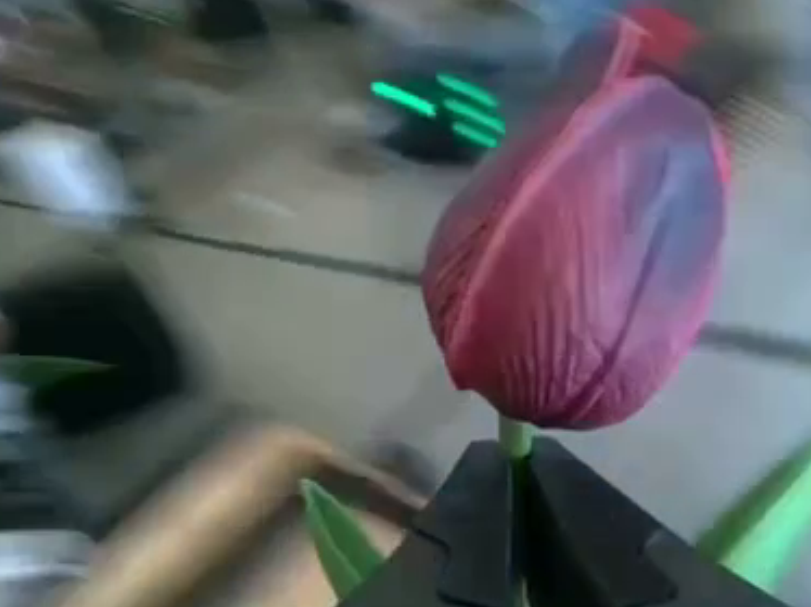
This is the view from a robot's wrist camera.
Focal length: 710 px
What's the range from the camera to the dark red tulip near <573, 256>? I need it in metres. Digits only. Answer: 0.094
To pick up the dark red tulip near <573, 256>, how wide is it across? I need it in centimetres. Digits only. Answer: 5.0
